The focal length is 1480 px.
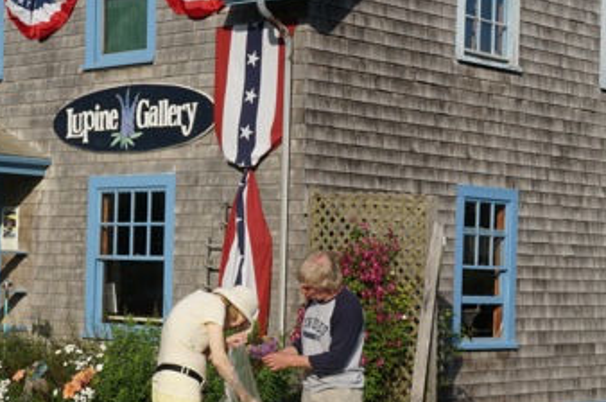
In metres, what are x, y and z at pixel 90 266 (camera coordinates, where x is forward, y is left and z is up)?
(16.39, 2.36, -0.73)

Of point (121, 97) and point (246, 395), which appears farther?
point (121, 97)

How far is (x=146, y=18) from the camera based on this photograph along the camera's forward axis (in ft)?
53.1

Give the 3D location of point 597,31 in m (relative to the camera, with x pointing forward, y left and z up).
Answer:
(18.27, -3.58, 2.05)

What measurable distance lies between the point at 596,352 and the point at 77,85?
7.03m

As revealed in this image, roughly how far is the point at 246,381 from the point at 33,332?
7522mm

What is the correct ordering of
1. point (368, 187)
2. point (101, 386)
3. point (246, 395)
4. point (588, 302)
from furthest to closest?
1. point (588, 302)
2. point (368, 187)
3. point (101, 386)
4. point (246, 395)

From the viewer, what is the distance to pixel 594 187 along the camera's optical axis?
59.3 ft

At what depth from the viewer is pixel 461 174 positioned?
640 inches

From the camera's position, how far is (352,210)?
46.7 ft

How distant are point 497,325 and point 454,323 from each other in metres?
1.21

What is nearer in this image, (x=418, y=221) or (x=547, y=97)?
(x=418, y=221)

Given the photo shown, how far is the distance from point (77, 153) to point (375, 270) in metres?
4.64

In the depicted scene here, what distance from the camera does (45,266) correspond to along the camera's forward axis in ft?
55.6

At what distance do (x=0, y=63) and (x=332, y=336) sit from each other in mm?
8866

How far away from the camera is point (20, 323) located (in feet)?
56.6

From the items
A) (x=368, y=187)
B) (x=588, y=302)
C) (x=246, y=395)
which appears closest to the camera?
(x=246, y=395)

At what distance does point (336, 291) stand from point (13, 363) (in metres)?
4.99

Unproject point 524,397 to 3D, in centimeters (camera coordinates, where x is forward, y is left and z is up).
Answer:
(1709, -255, -226)

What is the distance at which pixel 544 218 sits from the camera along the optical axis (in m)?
17.3

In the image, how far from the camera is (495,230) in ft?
55.1

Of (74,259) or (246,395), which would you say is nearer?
(246,395)

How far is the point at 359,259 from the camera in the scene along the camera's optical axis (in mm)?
13591
